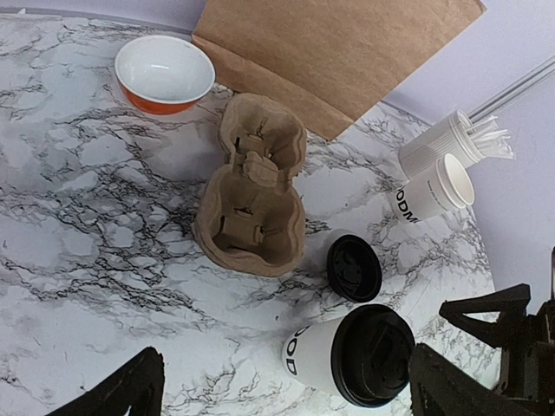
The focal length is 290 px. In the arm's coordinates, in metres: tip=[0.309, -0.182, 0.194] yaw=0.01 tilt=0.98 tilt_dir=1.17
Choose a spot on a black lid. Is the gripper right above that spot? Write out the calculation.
Black lid: at (353, 264)
Where the gripper would land: (181, 347)
Error right in the image ~ 0.217 m
Error up in the image ~ 0.108 m
Image right, in the arm's axes = (cos(yaw), sin(yaw)) = (cos(0.01), sin(0.01)) = (1.000, 0.010)
Image up, in the arm's axes = (-sin(yaw), cos(yaw)) = (-0.010, 1.000)
Move = error right * image right + error up * image up = 0.217 * (1.000, 0.010) + 0.108 * (-0.010, 1.000) = (0.216, 0.110) m
New position = tip + move = (0.309, -0.182) + (0.216, 0.110) = (0.525, -0.072) m
Length of the move = sqrt(0.216**2 + 0.110**2) = 0.242 m
Lined up (within 0.02 m)? 0.242 >= 0.02, so no
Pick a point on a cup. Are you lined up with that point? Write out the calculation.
Cup: at (442, 188)
Where the gripper would land: (181, 347)
Error right in the image ~ 0.318 m
Error up in the image ~ 0.205 m
Image right, in the arm's axes = (cos(yaw), sin(yaw)) = (cos(0.01), sin(0.01)) = (1.000, 0.010)
Image up, in the arm's axes = (-sin(yaw), cos(yaw)) = (-0.010, 1.000)
Move = error right * image right + error up * image up = 0.318 * (1.000, 0.010) + 0.205 * (-0.010, 1.000) = (0.316, 0.208) m
New position = tip + move = (0.309, -0.182) + (0.316, 0.208) = (0.625, 0.026) m
Length of the move = sqrt(0.316**2 + 0.208**2) = 0.378 m
Lined up (within 0.02 m)? 0.378 >= 0.02, so no
